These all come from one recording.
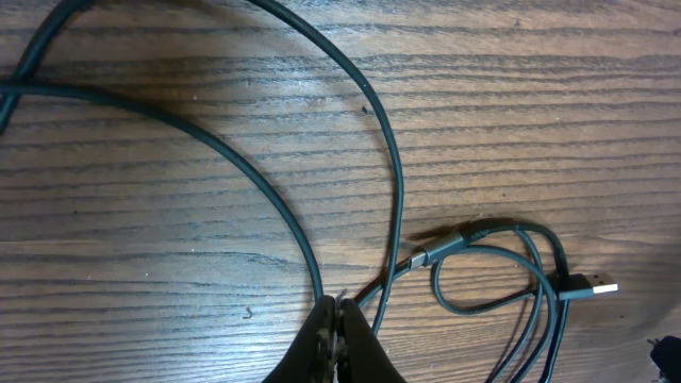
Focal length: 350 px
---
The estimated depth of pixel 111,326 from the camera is 0.135 metres.
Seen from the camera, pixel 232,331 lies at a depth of 0.152 metres.
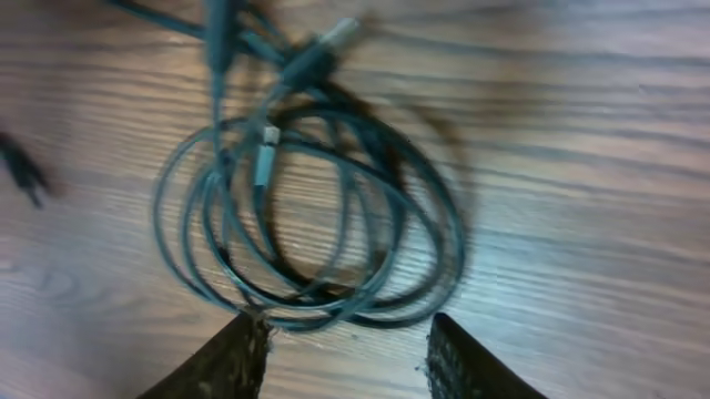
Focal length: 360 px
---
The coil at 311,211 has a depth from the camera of 0.167 metres.
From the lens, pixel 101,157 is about 0.202 metres away.
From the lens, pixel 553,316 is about 0.146 metres away.
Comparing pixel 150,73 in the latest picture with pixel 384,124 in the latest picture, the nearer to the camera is pixel 384,124 in the latest picture.
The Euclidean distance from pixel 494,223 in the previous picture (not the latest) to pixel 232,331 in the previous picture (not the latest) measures 0.137 metres.
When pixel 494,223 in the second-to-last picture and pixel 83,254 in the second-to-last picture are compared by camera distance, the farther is pixel 494,223 in the second-to-last picture.
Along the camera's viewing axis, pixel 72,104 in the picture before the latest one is 0.108 metres out.
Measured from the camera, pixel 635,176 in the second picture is 0.116 metres away.
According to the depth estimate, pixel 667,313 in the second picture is 0.130 metres from the camera.
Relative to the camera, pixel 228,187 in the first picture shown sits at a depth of 0.131 metres.
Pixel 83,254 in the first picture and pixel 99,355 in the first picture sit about 0.046 metres from each other.
